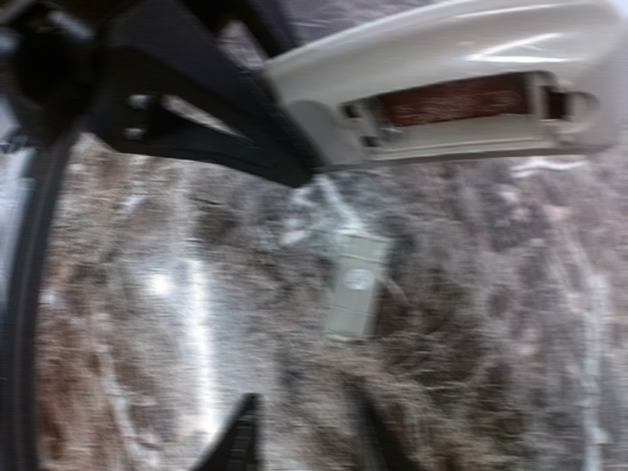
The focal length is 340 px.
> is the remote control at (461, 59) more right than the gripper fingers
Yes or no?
Yes.
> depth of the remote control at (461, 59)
6.3 cm.
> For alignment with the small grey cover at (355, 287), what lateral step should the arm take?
2.5 cm to the right.
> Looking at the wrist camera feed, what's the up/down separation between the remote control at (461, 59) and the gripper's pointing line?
9.6 cm up.
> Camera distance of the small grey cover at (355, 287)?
16.8 cm.
